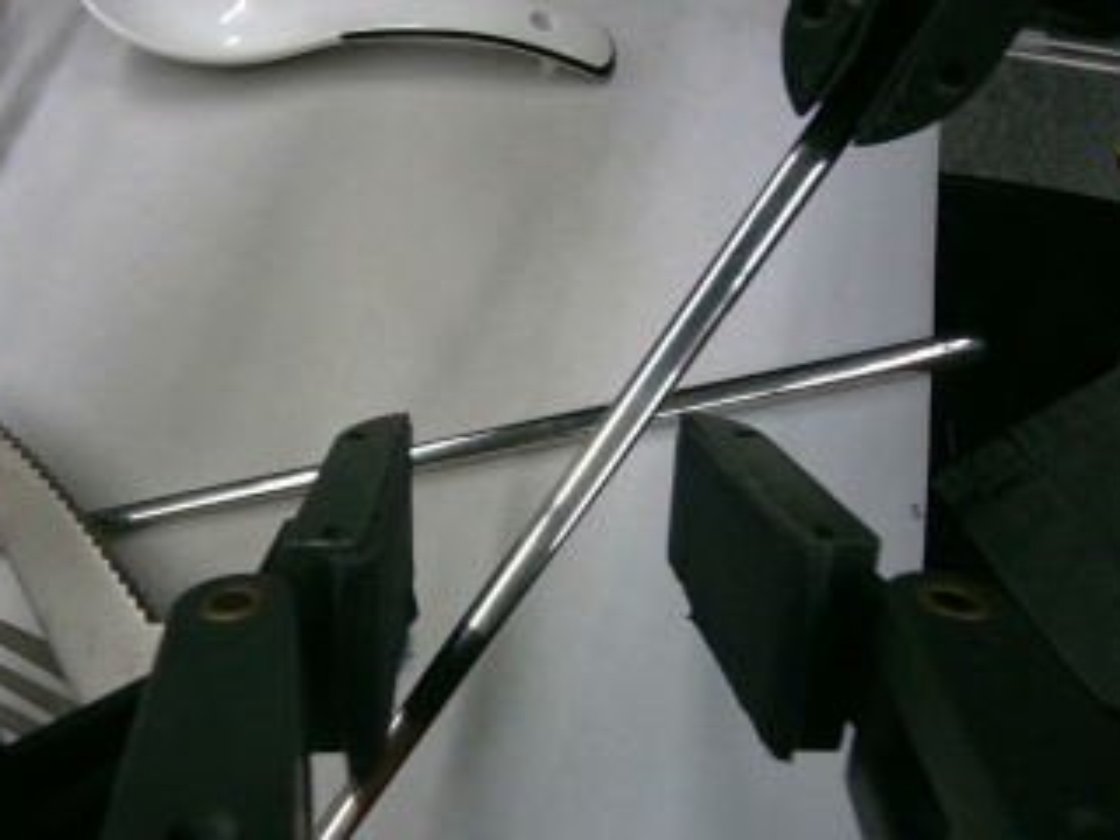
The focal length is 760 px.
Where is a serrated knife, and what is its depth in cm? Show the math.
Position in the image: (82, 596)
Edges: (3, 544), (75, 508)
Span in the image = √((75 - 3)² + (544 - 508)²) = 80 px
Physical span ≈ 1.5 cm
Depth = focal length · physical span / span in the image = 760 · 1.5 / 80 = 14.2 cm
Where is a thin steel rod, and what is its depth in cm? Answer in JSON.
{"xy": [824, 138], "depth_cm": 9.5}
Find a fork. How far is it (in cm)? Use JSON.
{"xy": [47, 698], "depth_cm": 14.3}
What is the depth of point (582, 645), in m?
0.148
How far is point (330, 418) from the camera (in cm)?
16.4
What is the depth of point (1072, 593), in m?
0.208
